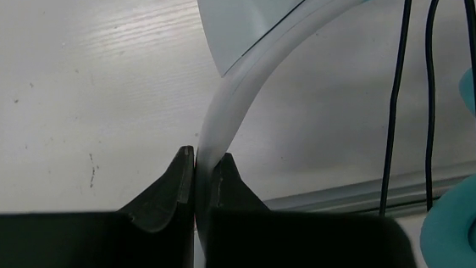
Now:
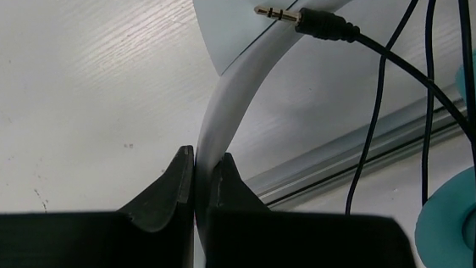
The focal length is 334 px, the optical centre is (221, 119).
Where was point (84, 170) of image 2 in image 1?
[147, 146]
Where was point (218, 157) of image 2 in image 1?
on the gripper
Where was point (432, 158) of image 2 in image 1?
hidden
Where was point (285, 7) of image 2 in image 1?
moved
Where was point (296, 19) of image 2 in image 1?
moved
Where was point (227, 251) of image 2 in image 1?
on the gripper
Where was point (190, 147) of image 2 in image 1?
on the gripper
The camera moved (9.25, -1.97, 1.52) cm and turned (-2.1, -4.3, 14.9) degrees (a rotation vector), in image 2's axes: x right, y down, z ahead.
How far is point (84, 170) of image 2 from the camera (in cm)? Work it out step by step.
In image 1: (147, 146)
Lens distortion: small
Corrected for the turn = (147, 146) rotated by (2.1, 4.3, -14.9) degrees = (180, 148)
Shift in x = 180 - 84 = 96 px
Pixels from centre = 180 - 221 = -41 px
Depth = (focal length × move right - pixels from centre × move ahead) / shift = (334 × 9.25 - (-41) × 1.52) / 96 = (3089.5 - (-62.32)) / 96 = 3151.82 / 96 = 32.8 cm
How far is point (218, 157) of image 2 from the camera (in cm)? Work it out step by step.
In image 1: it moves with the camera, so can't triangulate
Depth ≈ 12.4 cm
